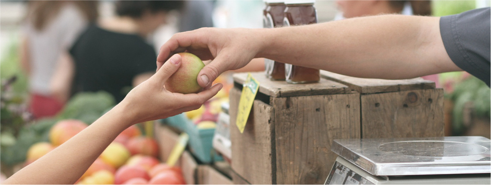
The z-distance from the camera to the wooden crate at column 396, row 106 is 1.250 meters.
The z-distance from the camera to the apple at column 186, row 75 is 1.171 meters.
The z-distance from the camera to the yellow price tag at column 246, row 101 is 1.296 meters.
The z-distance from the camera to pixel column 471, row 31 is 1.219 meters.
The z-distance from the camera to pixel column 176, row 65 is 1.142 meters.
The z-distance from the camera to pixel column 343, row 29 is 1.246 meters.
